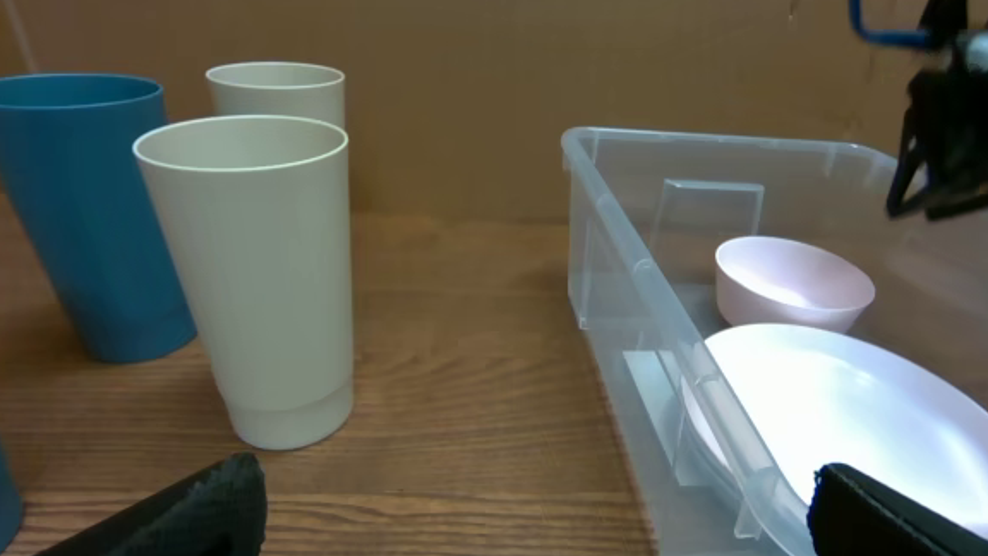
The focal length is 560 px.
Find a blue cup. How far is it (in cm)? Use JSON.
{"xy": [69, 119], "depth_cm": 27.8}
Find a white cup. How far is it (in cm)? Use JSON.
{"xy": [244, 172], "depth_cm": 22.2}
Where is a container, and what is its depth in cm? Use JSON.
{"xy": [674, 191], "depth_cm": 46.9}
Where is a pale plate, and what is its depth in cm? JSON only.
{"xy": [846, 405], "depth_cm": 34.9}
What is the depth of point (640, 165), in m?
0.456
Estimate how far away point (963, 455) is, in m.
0.314
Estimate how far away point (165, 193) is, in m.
0.227
